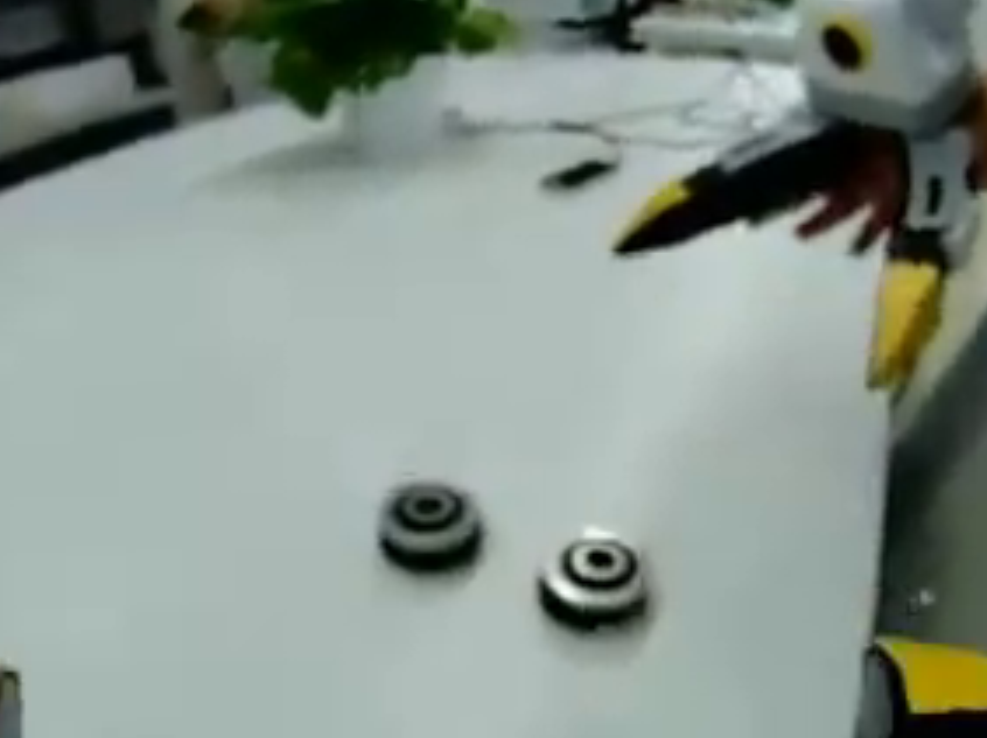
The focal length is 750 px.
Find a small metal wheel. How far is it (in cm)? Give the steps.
Location: (428, 526)
Edges: (379, 528), (481, 528)
Size in the image = 481 − 379 = 102 px
Real size ≈ 4.2 cm
Depth = focal length × real size ÷ size in the image = 750 × 4.2 ÷ 102 = 30.9 cm
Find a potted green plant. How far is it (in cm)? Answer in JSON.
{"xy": [358, 19], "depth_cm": 84.4}
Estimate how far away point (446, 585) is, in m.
0.289
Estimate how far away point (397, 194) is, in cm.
80.6
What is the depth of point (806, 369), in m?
0.414
